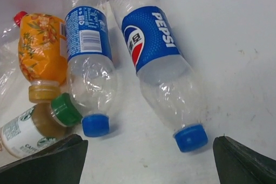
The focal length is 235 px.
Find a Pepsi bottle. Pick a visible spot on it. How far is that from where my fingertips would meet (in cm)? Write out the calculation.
Where the fingertips would meet: pixel (149, 140), depth ≈ 14.9 cm
Pepsi bottle: pixel (158, 63), depth ≈ 24.2 cm
Forward = object depth − fingertip depth = 24.2 − 14.9 = 9.3 cm
Right of the fingertips ≈ 0.8 cm
Down from the fingertips ≈ -6.8 cm
Straight-line distance = √(forward² + right² + down²) = √(9.3² + 0.8² + (-6.8)²) = 11.5 cm
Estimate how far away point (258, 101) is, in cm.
24.7
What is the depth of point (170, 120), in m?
0.240
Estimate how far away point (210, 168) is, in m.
0.239
